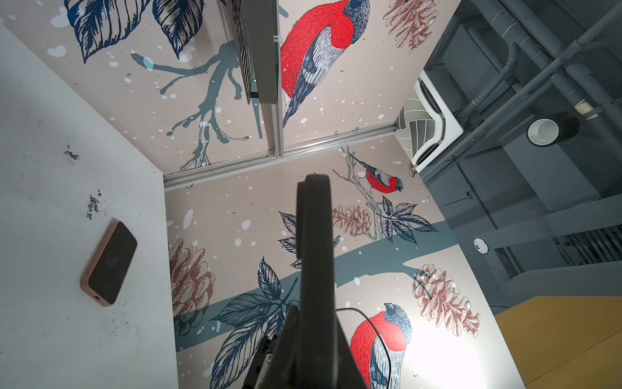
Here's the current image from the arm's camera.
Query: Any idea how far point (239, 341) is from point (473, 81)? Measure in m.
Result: 2.545 meters.
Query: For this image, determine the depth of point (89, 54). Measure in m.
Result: 0.417 meters.
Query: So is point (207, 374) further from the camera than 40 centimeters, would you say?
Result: Yes.
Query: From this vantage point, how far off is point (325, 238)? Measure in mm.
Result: 69 millimeters.
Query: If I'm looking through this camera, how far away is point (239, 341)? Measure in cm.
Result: 64.1 centimeters.
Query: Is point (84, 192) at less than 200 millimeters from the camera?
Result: No.
